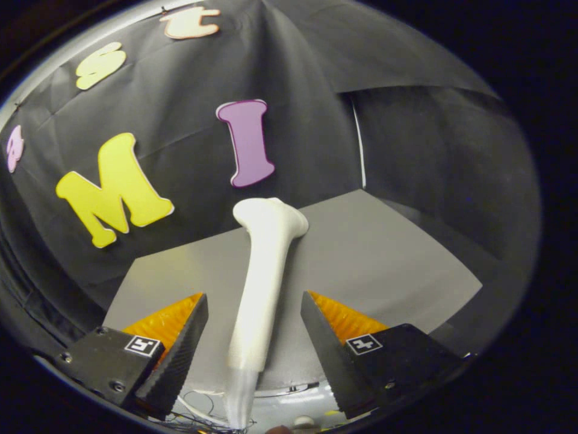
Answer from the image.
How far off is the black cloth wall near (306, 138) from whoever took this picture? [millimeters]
Around 533 millimeters
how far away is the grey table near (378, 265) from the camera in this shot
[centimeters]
Around 19.7 centimeters
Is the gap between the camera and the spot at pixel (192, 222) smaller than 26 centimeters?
No
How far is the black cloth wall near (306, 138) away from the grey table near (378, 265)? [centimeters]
Around 46.9 centimeters
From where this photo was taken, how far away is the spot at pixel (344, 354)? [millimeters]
Around 67 millimeters
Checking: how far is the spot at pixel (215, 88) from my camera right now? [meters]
Around 0.384 meters
